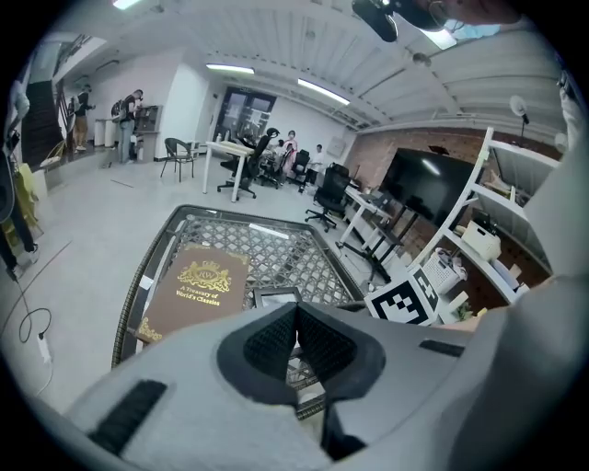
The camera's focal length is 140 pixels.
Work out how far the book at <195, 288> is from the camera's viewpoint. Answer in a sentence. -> I'd estimate 0.20 m.
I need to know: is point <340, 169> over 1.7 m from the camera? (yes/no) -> yes
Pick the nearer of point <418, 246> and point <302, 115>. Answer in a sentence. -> That would be point <418, 246>.
